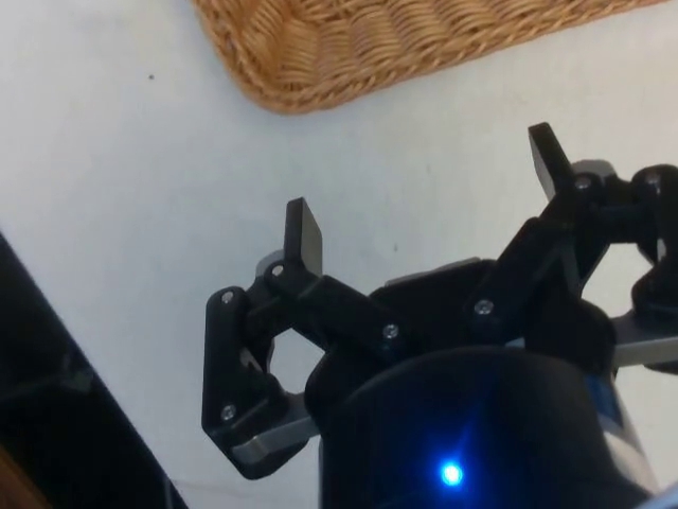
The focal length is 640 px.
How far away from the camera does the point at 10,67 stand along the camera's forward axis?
0.415m

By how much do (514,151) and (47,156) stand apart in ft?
1.048

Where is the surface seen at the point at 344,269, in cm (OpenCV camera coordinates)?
(0.3, 0.3, 49.2)

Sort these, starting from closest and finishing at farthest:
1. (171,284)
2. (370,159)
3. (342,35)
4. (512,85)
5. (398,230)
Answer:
(342,35)
(512,85)
(370,159)
(398,230)
(171,284)

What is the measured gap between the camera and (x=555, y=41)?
1.256ft

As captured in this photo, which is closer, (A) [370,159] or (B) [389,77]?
(B) [389,77]

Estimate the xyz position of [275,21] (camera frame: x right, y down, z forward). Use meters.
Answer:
(-0.036, -0.135, 0.359)

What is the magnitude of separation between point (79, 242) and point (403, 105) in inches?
10.48

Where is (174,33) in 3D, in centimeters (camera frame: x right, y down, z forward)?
(-10.2, -14.2, 39.6)

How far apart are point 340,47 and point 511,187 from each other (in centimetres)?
15.8

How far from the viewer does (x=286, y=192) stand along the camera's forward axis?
1.494 ft

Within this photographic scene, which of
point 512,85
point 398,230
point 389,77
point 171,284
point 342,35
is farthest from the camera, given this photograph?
point 171,284

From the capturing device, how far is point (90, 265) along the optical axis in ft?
1.664

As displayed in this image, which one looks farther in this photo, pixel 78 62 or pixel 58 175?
pixel 58 175

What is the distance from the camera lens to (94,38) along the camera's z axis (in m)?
0.401

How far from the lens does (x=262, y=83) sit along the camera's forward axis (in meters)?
0.340

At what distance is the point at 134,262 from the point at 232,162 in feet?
0.407

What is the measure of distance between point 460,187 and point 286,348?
0.205m

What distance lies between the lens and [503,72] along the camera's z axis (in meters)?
0.395

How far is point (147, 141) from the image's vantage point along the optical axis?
0.440 meters

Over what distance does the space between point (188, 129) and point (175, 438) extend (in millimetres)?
326

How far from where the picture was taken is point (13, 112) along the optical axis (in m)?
0.434

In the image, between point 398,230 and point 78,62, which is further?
point 398,230
